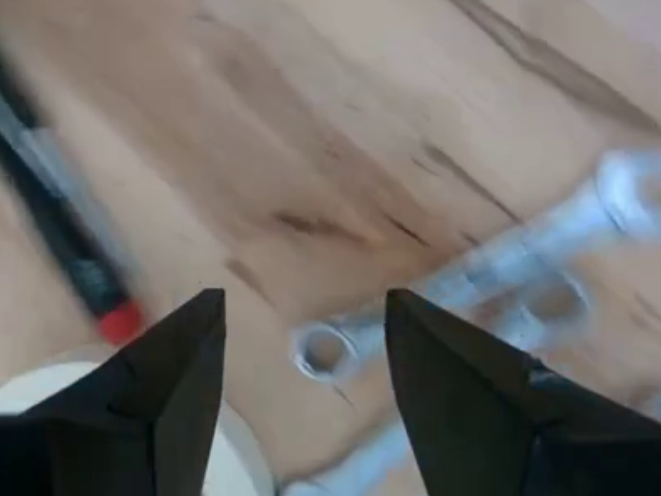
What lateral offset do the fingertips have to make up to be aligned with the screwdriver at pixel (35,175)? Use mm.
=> Left: 85 mm.
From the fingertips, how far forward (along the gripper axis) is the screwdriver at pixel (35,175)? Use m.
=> 0.080 m.
